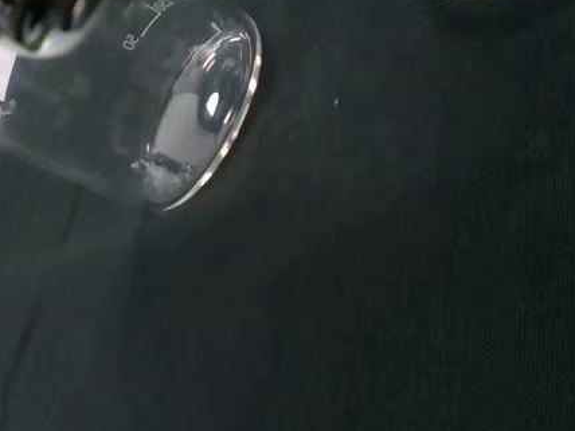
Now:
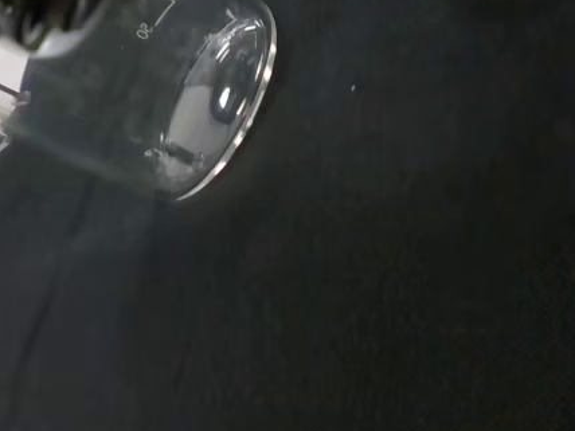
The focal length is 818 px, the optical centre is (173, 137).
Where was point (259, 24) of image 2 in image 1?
[245, 36]
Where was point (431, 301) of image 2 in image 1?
[414, 312]
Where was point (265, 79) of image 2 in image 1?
[250, 91]
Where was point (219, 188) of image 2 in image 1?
[206, 198]
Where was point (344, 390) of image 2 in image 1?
[329, 400]
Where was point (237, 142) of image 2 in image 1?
[223, 153]
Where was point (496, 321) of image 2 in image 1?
[476, 333]
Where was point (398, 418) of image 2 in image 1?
[381, 428]
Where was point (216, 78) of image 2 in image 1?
[203, 88]
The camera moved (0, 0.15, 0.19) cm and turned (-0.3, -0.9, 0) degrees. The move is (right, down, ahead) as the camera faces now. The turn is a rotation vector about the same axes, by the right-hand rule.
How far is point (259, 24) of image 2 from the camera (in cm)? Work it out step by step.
Same point in image 1: (245, 36)
Lens distortion: small
Without the rotation = (245, 36) rotated by (0.3, 0.9, 0) degrees = (258, 31)
Shift in y = 31 - 24 = 7 px, too small to triangulate
Depth ≈ 21.8 cm
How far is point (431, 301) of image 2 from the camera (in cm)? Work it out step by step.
Same point in image 1: (414, 312)
Lens distortion: small
Without the rotation = (414, 312) rotated by (0.3, 0.9, 0) degrees = (428, 308)
Shift in y = 308 - 301 = 7 px, too small to triangulate
Depth ≈ 12.2 cm
